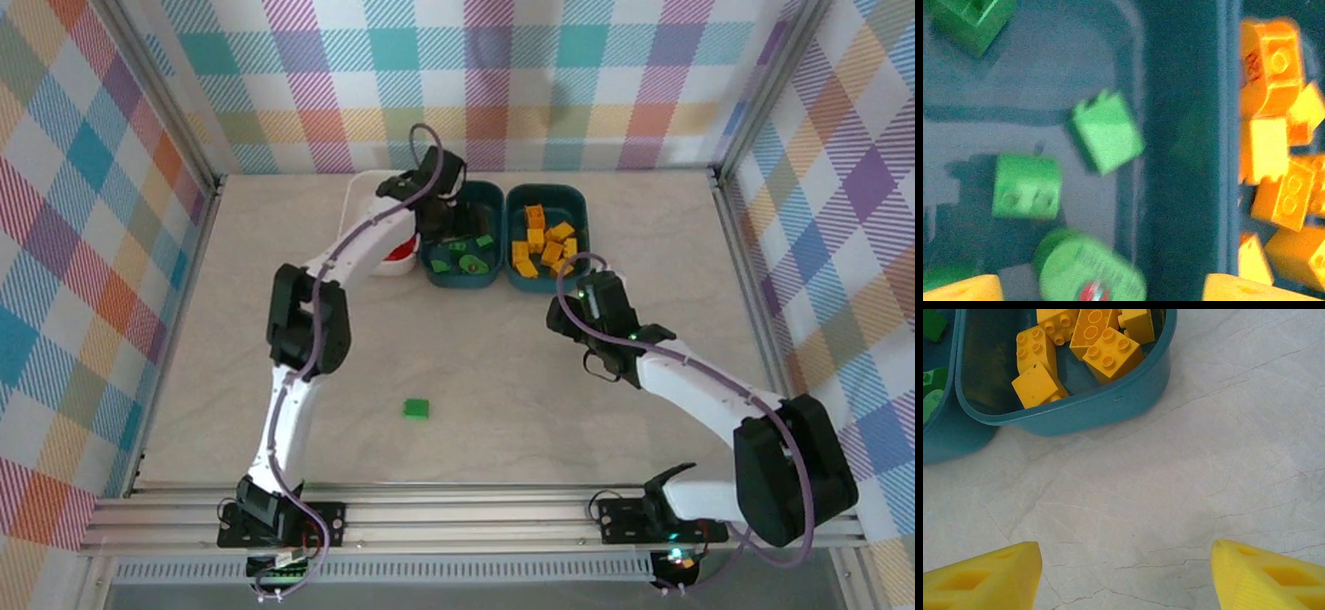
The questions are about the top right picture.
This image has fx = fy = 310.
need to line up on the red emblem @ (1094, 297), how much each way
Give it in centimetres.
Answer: 0.3 cm left, 5.6 cm down
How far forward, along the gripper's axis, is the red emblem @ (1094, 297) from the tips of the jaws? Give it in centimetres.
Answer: roughly 4.8 cm
